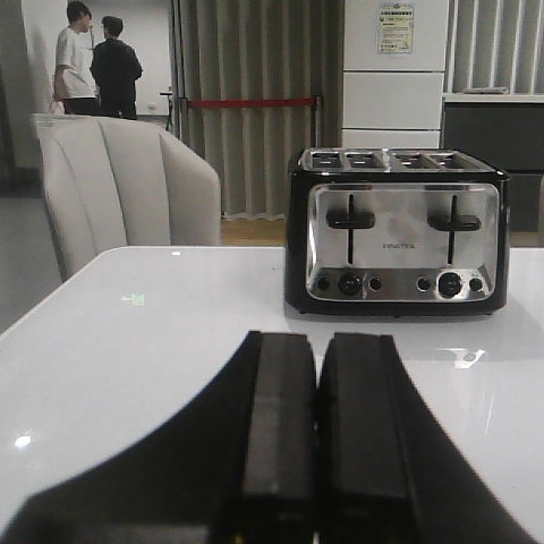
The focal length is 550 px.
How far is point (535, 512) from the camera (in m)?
0.368
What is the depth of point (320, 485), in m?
0.075
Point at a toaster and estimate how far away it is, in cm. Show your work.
Pixel: (399, 231)
Endpoints: (287, 229), (508, 234)
Apparent size = sqrt((508 - 287)^2 + (234 - 229)^2) = 221 px
Real size ≈ 24.9 cm
Distance = focal length * real size / apparent size = 550 * 24.9 / 221 = 62.0 cm
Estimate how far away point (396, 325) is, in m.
0.643
